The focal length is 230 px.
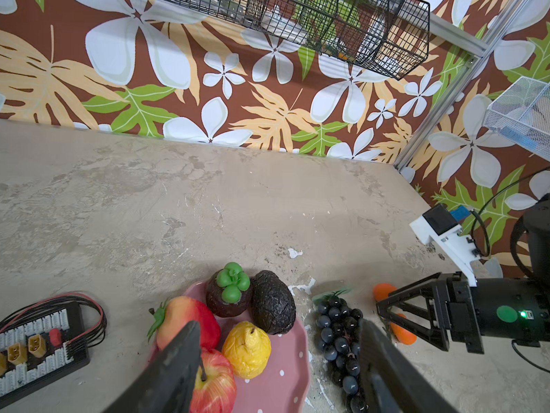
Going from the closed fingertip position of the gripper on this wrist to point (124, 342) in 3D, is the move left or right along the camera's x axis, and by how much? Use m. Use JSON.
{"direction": "left", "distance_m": 0.180}

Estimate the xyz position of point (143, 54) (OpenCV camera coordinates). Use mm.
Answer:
(-266, -288, 470)

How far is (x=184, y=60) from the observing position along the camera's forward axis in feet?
1.628

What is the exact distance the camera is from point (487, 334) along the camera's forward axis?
239 millimetres

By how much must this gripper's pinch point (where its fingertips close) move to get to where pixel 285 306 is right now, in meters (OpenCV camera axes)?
(0.011, 0.071, 0.204)

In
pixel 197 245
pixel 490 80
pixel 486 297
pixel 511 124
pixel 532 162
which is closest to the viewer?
pixel 486 297

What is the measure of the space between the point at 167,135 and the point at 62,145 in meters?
0.206

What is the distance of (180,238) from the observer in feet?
1.292

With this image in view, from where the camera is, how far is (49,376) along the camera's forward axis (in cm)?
23.3

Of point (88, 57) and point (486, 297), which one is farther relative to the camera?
point (88, 57)

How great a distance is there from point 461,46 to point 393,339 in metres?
0.722

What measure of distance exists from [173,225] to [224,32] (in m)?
0.385

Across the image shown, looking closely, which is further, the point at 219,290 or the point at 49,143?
the point at 49,143

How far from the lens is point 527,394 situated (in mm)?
388

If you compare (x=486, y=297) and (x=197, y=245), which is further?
(x=197, y=245)

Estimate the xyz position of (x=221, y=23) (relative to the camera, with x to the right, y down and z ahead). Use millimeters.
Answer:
(-109, -348, 470)

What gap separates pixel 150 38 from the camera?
456 mm

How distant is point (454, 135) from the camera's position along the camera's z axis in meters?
0.745

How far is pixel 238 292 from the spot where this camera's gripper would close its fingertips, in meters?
0.208

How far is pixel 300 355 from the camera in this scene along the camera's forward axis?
1.020 ft

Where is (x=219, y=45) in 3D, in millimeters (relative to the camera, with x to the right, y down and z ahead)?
(-117, -321, 495)

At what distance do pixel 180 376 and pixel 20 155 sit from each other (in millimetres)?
547

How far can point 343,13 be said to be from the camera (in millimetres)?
504

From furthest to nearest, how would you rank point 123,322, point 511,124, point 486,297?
point 511,124 → point 123,322 → point 486,297

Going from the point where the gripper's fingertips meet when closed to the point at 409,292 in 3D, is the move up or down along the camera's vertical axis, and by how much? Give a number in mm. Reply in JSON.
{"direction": "down", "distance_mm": 45}

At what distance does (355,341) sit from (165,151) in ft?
1.664

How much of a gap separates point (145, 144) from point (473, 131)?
3.007 feet
